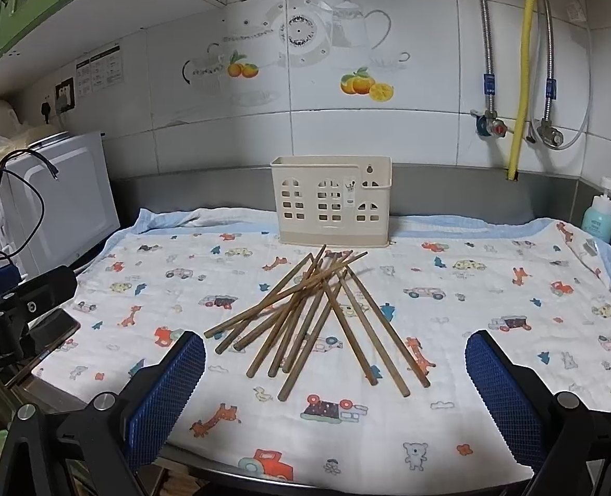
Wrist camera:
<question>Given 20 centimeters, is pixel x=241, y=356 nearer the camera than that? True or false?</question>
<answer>False</answer>
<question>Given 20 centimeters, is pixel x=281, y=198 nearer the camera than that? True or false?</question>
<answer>False</answer>
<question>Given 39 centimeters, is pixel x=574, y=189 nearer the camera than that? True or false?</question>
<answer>False</answer>
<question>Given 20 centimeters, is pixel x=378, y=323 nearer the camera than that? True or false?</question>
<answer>False</answer>
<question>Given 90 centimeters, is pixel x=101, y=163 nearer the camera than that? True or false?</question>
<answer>True</answer>
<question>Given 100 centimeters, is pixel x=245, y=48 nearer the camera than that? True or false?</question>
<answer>True</answer>
